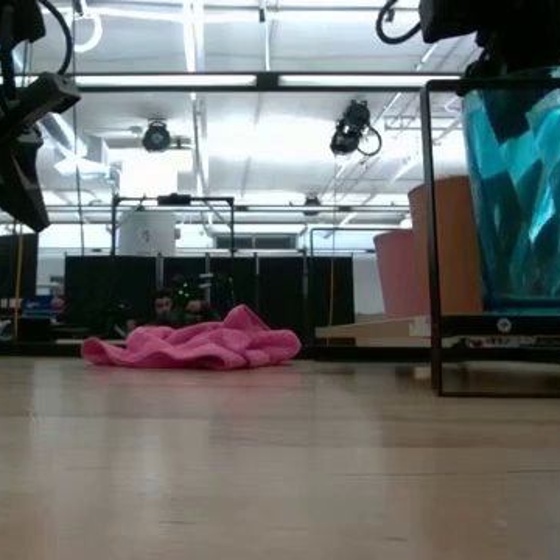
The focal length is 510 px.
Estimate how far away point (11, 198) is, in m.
0.444
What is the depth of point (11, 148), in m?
0.410
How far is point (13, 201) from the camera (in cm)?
44.2
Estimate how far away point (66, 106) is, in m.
0.449
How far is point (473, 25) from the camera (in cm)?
42.4
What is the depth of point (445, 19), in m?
0.411
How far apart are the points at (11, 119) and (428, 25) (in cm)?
35.1
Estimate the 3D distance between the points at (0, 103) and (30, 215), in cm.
10.3
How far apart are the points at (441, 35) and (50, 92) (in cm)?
33.0
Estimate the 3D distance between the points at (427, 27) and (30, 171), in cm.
35.9
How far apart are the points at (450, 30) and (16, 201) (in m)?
0.399
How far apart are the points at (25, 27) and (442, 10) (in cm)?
34.8
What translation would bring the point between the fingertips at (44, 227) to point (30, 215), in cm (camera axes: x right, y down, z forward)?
-1.1, -1.1, -0.4
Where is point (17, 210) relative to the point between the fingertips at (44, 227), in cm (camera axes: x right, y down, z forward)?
-1.8, -1.3, -1.6
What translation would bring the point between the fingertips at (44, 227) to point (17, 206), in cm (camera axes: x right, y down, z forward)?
-2.0, -1.8, -1.1
